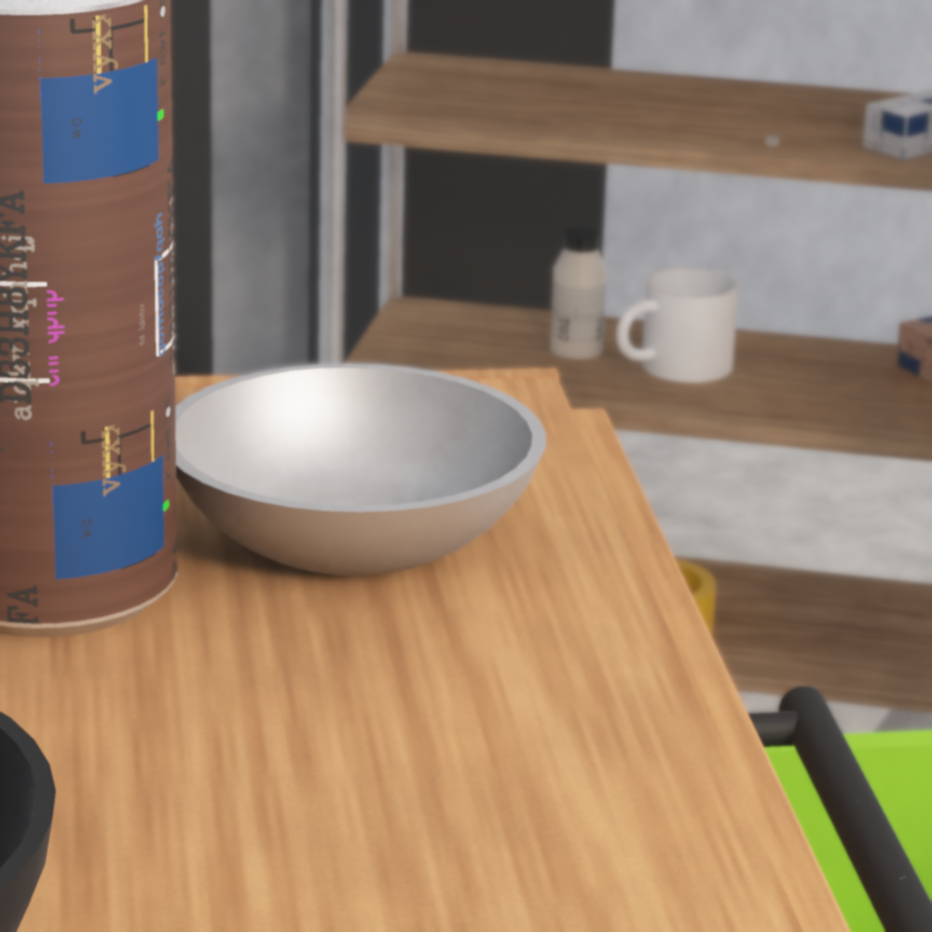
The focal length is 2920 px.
Operator: Work out which of the bowl at (354, 462) and pixel (423, 789) is closer to the camera. Tell me briefly.
Robot: Pixel (423, 789) is closest.
Operator: Who is nearer to the camera, pixel (285, 255) or pixel (397, 186)? Tell me briefly.
Robot: Pixel (397, 186), I think.
Operator: Next: pixel (442, 152) or pixel (363, 659), which is closer to the camera? Tell me briefly.
Robot: I'd say pixel (363, 659).
